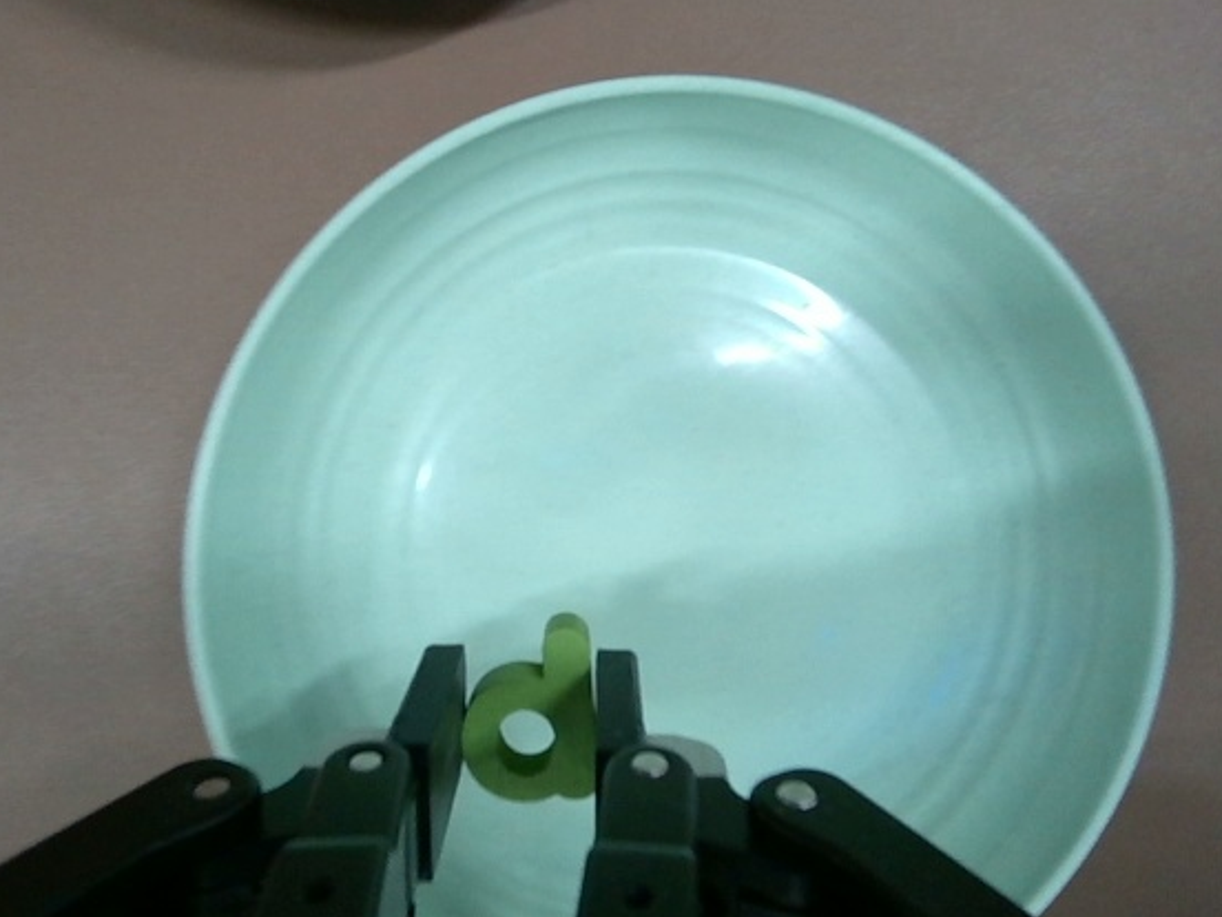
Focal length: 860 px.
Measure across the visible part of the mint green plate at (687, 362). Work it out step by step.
True size: about 19.1 cm
Opposite edges: (225, 385), (1171, 542)
Size in pixels = sqrt((1171 - 225)^2 + (542 - 385)^2) = 959 px
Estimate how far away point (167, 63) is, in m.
0.197
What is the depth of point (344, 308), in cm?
17.7
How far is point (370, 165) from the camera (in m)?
0.197
